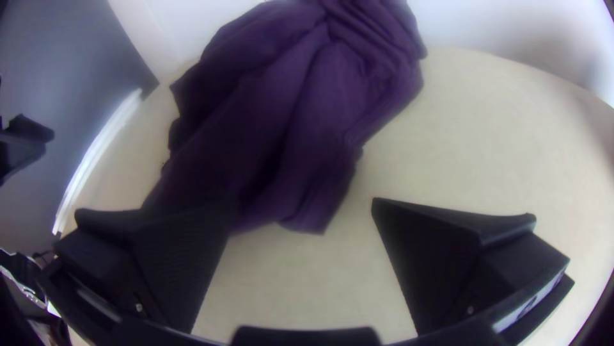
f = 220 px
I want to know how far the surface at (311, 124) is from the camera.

6.2 in

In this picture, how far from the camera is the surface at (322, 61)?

6.8 in

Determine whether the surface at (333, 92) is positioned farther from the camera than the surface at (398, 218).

yes

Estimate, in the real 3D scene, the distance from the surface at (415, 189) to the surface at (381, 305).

3.2 in

